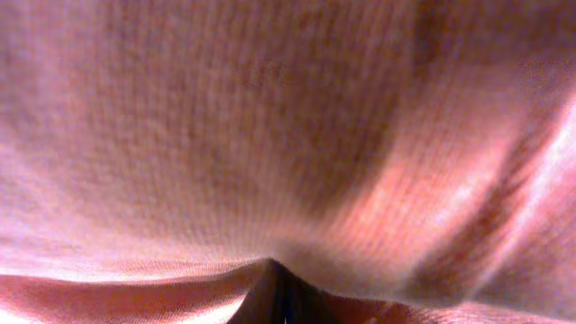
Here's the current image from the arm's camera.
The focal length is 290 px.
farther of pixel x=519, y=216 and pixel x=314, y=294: pixel x=519, y=216
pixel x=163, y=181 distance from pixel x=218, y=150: 22 mm
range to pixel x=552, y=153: 77 mm
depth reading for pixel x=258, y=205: 96 mm
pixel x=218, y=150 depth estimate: 87 mm
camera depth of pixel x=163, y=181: 93 mm
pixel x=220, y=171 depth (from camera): 90 mm
